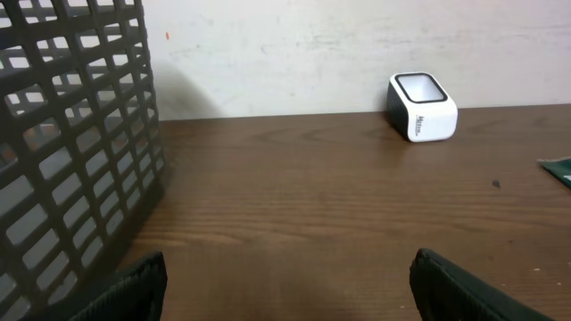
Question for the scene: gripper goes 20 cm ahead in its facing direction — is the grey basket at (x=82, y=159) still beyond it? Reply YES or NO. NO
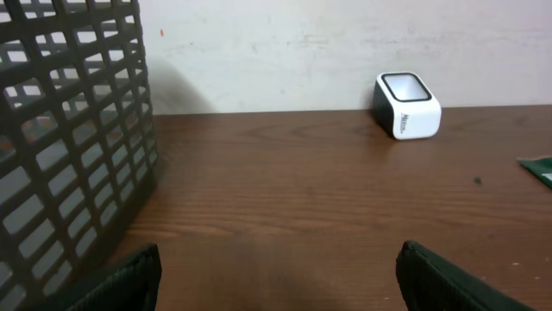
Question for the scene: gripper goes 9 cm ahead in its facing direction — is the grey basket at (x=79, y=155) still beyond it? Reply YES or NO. YES
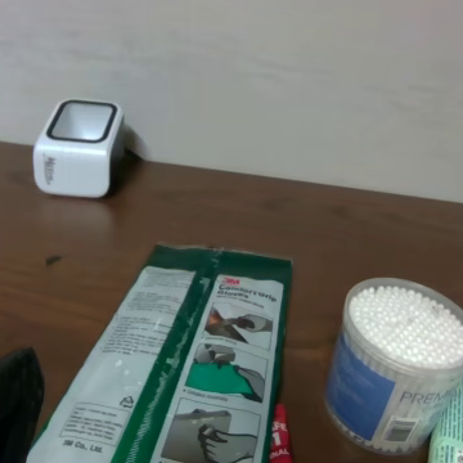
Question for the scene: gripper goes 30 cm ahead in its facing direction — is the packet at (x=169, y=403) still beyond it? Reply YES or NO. NO
